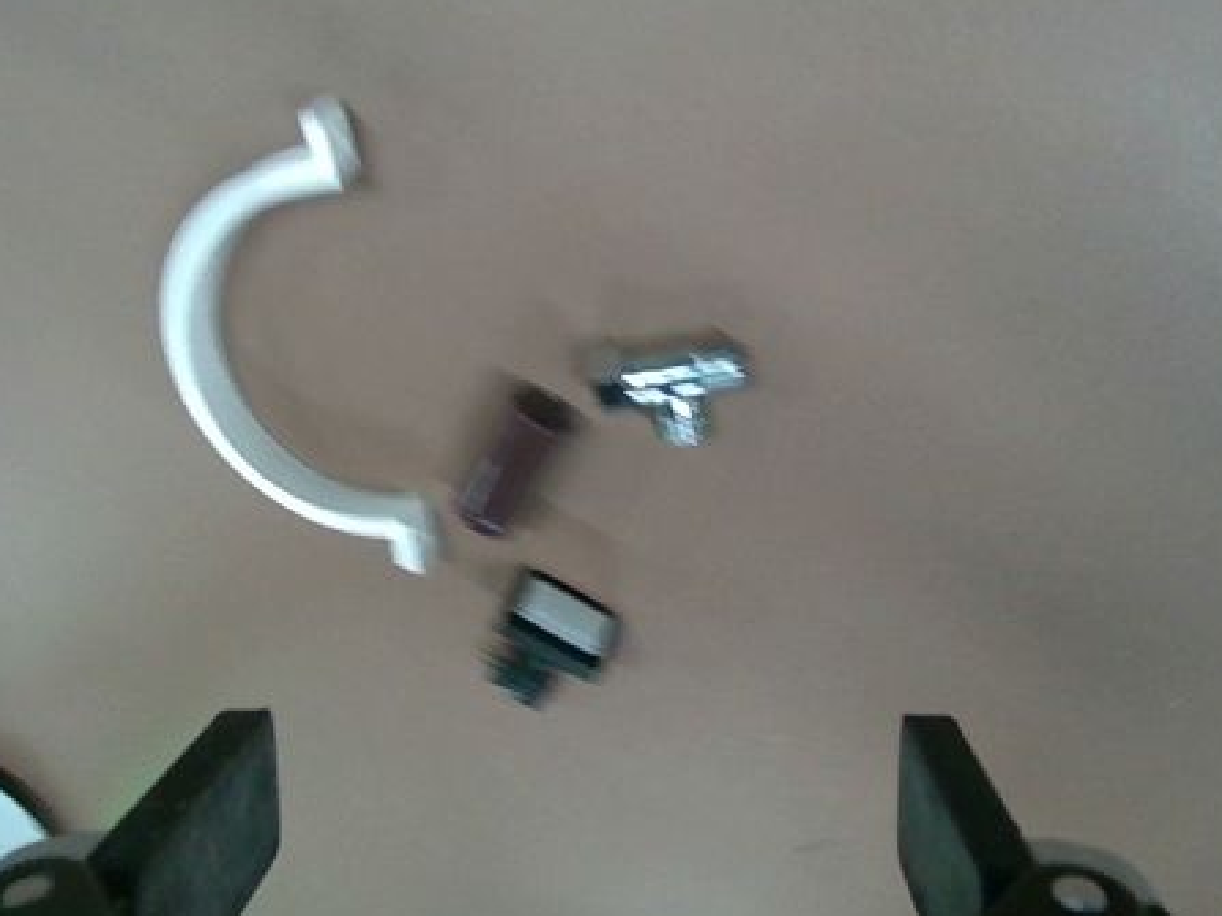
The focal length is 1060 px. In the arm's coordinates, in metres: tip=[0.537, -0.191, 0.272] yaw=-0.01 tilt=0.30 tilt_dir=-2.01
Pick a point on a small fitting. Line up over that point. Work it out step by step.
Small fitting: pixel (673, 381)
Where the gripper would land: (714, 288)
Gap right in the picture ~ -0.015 m
Gap up in the picture ~ -0.035 m
Picture right, in the arm's axes = (cos(yaw), sin(yaw)) = (cos(-0.01), sin(-0.01)) = (1.000, -0.010)
Picture up, in the arm's axes = (-sin(yaw), cos(yaw)) = (0.010, 1.000)
Move = gap right * picture right + gap up * picture up = -0.015 * (1.000, -0.010) + (-0.035) * (0.010, 1.000) = (-0.015, -0.035) m
New position = tip + move = (0.537, -0.191) + (-0.015, -0.035) = (0.522, -0.226) m
Length of the move = sqrt((-0.015)**2 + (-0.035)**2) = 0.038 m
Lined up to begin with (within 0.02 m)? 0.038 >= 0.02, so no
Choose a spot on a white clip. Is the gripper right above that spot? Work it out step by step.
White clip: pixel (195, 332)
Where the gripper would land: (714, 288)
Gap right in the picture ~ -0.215 m
Gap up in the picture ~ -0.019 m
Picture right, in the arm's axes = (cos(yaw), sin(yaw)) = (cos(-0.01), sin(-0.01)) = (1.000, -0.010)
Picture up, in the arm's axes = (-sin(yaw), cos(yaw)) = (0.010, 1.000)
Move = gap right * picture right + gap up * picture up = -0.215 * (1.000, -0.010) + (-0.019) * (0.010, 1.000) = (-0.215, -0.017) m
New position = tip + move = (0.537, -0.191) + (-0.215, -0.017) = (0.322, -0.208) m
Length of the move = sqrt((-0.215)**2 + (-0.017)**2) = 0.216 m
Lined up (within 0.02 m)? 0.216 >= 0.02, so no
